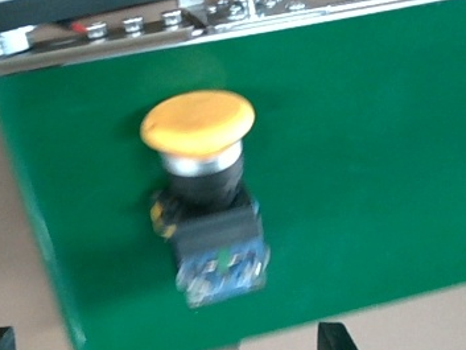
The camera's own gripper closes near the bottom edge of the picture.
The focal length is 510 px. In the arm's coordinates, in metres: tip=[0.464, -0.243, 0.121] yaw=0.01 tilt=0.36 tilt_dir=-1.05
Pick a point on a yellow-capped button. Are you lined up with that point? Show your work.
Yellow-capped button: pixel (201, 190)
Spot straight below the gripper: (151, 236)
Error right in the image ≈ 0.019 m
Error up in the image ≈ 0.029 m
Image right, in the arm's axes = (cos(yaw), sin(yaw)) = (cos(0.01), sin(0.01)) = (1.000, 0.010)
Image up, in the arm's axes = (-sin(yaw), cos(yaw)) = (-0.010, 1.000)
Move = error right · image right + error up · image up = 0.019 · (1.000, 0.010) + 0.029 · (-0.010, 1.000) = (0.019, 0.029) m
Target = tip + move = (0.464, -0.243) + (0.019, 0.029) = (0.483, -0.214) m
Distance to move = √(0.019² + 0.029²) = 0.035 m
Lined up (within 0.02 m)? 0.035 ≥ 0.02, so no
